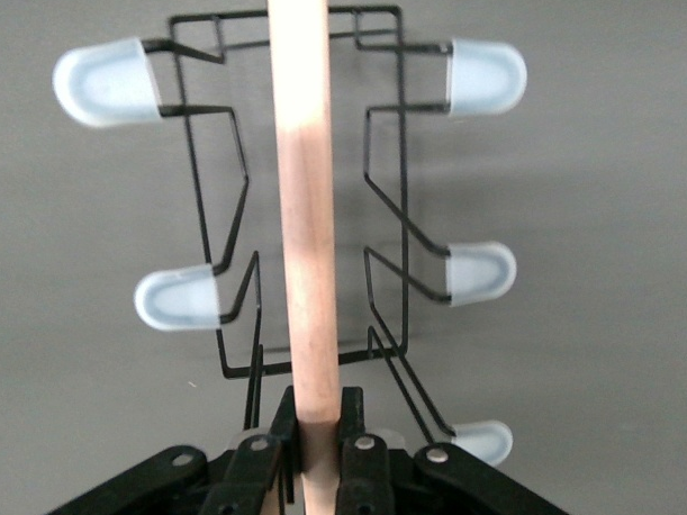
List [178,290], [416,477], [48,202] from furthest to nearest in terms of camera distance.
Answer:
[48,202] > [178,290] > [416,477]

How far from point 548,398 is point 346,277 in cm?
21.0

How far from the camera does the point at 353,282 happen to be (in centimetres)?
34.4

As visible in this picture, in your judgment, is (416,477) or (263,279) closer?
(416,477)

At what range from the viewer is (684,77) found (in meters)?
0.300

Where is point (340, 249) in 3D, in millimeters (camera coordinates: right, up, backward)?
(-2, 6, -336)

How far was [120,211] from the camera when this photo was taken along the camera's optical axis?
1.073 ft

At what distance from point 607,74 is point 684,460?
35.7cm

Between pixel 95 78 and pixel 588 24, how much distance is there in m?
0.308

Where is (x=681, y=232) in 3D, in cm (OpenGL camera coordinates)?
(26.4, 2.0, -33.2)

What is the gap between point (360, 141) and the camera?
31.3 centimetres

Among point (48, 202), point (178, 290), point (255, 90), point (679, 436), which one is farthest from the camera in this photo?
point (679, 436)

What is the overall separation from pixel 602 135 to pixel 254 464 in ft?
1.063

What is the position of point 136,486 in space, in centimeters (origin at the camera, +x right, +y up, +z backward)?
(-4.8, -5.3, -10.0)

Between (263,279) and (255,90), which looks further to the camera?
(263,279)

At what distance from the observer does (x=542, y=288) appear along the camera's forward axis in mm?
345

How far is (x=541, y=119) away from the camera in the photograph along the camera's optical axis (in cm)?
30.8

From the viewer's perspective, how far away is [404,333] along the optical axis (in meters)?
0.356

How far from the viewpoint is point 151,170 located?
0.318 metres

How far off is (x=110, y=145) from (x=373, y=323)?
0.236m

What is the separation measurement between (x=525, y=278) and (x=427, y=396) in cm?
12.7

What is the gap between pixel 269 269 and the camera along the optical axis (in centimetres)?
34.0

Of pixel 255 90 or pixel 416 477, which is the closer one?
pixel 416 477
